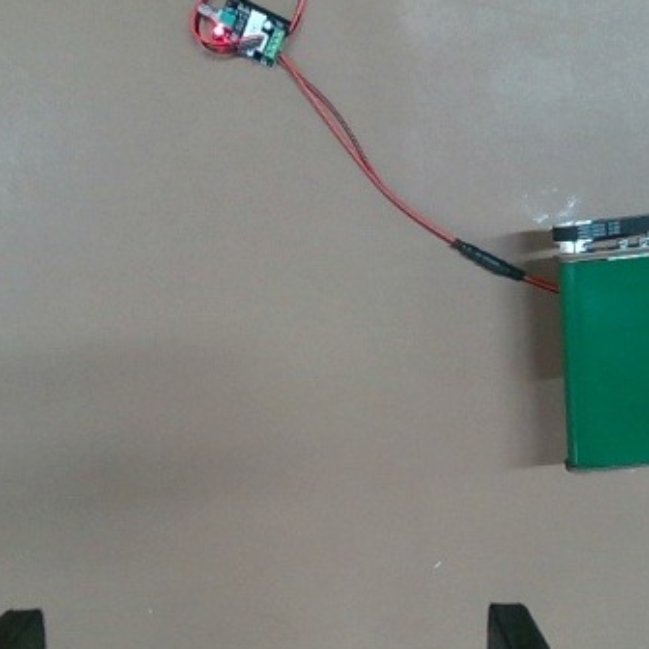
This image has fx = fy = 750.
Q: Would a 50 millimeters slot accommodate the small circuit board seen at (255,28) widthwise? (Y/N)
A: Y
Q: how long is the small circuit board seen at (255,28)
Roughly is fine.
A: 50 millimeters
